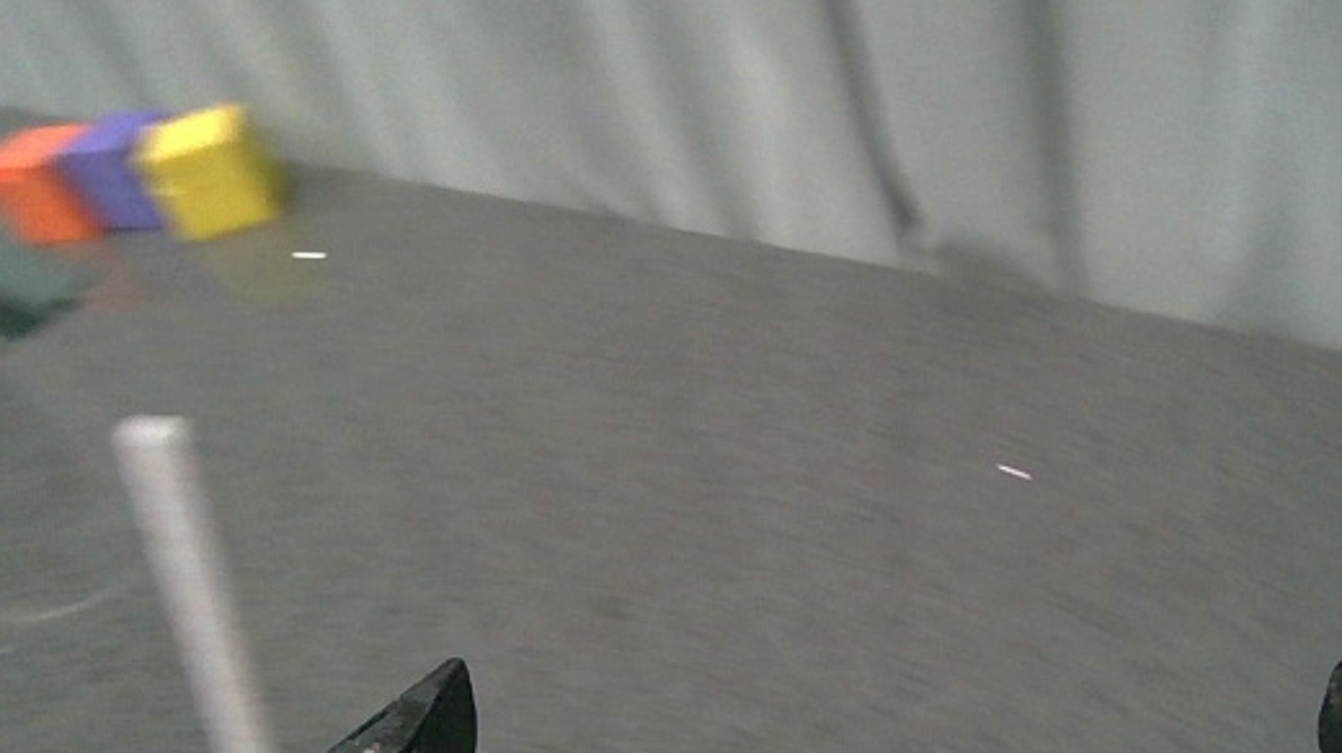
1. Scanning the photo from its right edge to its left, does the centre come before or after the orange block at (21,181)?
Before
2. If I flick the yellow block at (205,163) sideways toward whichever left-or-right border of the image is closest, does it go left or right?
Left
